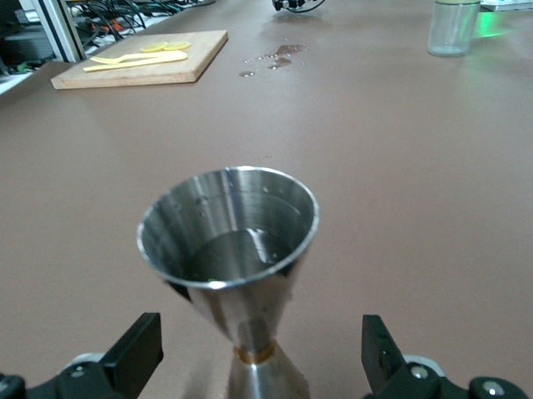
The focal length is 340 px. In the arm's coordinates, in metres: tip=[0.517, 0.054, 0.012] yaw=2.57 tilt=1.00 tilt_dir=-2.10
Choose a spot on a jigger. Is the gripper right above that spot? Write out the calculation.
Jigger: at (230, 258)
Going straight down, the gripper lands at: (263, 320)
Error right in the picture: about -0.003 m
Error up in the picture: about -0.017 m (measured parallel to the ground, though from here the point appears above the landing spot)
Picture right, in the arm's axes = (cos(yaw), sin(yaw)) = (cos(2.57), sin(2.57)) = (-0.841, 0.541)
Picture up, in the arm's axes = (-sin(yaw), cos(yaw)) = (-0.541, -0.841)
Move = error right * picture right + error up * picture up = -0.003 * (-0.841, 0.541) + (-0.017) * (-0.541, -0.841) = (0.012, 0.013) m
New position = tip + move = (0.517, 0.054) + (0.012, 0.013) = (0.529, 0.067) m
Length of the move = sqrt(0.012^2 + 0.013^2) = 0.018 m
Lined up (within 0.02 m)? 0.018 < 0.02, so yes
